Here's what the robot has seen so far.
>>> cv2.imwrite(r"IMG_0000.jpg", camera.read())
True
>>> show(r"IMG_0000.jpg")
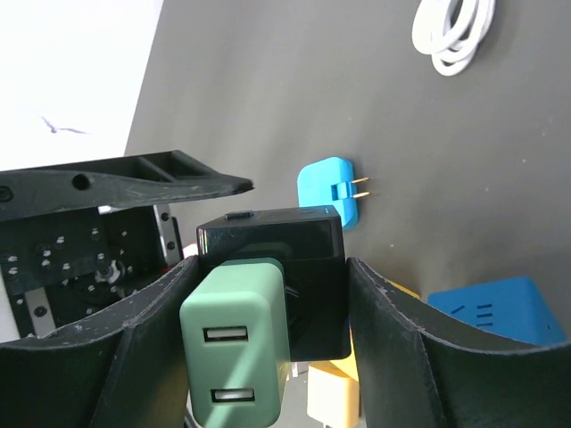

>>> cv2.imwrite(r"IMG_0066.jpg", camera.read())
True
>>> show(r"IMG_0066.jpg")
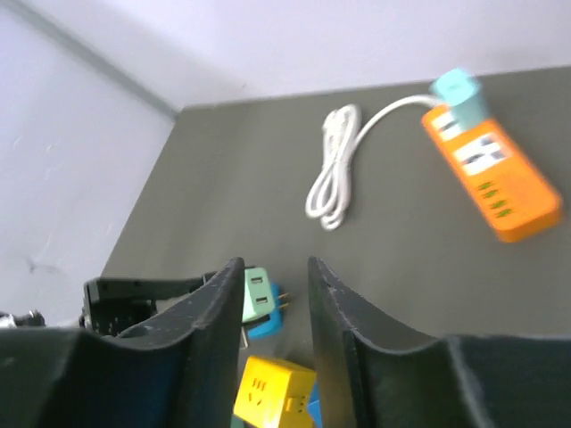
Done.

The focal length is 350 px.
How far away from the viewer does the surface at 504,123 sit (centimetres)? Maybe 34.9 centimetres.
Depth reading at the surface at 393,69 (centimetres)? Depth: 44.3 centimetres.
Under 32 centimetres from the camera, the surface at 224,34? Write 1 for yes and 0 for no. 0
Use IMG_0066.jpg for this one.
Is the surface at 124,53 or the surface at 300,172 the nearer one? the surface at 300,172
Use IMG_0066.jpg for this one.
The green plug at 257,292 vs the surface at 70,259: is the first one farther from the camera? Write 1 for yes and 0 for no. 0
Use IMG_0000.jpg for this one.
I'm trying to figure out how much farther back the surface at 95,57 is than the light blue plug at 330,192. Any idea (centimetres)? Estimated 34.6 centimetres.
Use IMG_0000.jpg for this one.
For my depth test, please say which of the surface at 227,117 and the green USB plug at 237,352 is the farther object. The surface at 227,117 sits farther back.
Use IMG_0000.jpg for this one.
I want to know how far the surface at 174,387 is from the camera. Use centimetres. Around 10.3 centimetres.
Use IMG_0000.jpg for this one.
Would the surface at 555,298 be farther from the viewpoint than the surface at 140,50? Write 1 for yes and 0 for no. 0
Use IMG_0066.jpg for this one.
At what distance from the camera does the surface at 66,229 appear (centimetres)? About 79.8 centimetres.
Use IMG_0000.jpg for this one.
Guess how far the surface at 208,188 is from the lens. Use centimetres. 16.6 centimetres or so.
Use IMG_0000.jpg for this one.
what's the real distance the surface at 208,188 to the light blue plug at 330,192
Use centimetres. My estimate is 16.4 centimetres.
